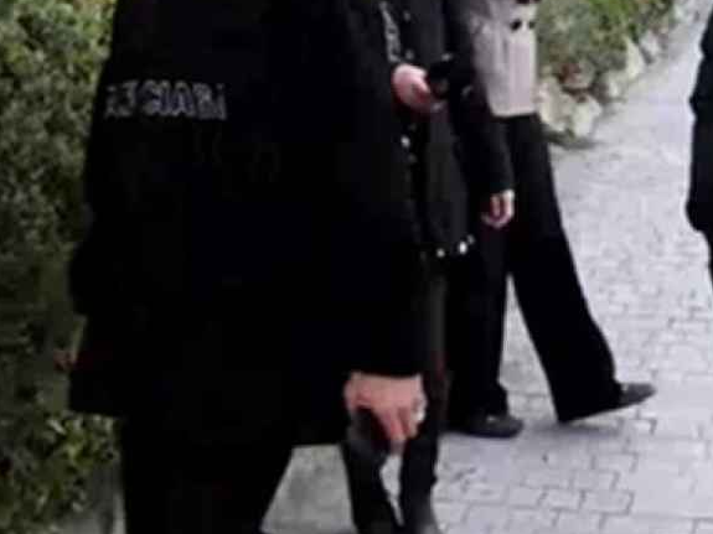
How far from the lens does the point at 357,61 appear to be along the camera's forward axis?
9.33 ft

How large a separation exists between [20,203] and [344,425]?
101 cm

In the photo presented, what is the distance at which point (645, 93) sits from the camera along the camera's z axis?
11421mm

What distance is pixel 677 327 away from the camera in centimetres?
656

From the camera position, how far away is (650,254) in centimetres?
759

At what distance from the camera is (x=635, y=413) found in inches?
220

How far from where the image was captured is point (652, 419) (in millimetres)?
5556

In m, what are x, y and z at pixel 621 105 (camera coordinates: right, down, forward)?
(1.56, -0.95, 10.95)

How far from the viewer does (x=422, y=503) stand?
4.52 metres

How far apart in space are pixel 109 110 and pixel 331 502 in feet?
6.83

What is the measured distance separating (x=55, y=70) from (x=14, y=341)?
56 centimetres

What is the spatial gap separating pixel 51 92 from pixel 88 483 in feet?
2.86

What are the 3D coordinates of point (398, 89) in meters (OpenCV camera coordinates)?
(0.09, -0.36, 3.86)

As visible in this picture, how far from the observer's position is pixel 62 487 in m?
3.99

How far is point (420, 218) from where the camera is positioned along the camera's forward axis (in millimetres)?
4206

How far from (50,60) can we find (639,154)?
6132mm

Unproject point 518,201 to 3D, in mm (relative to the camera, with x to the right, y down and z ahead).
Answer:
(443, -178, 5116)
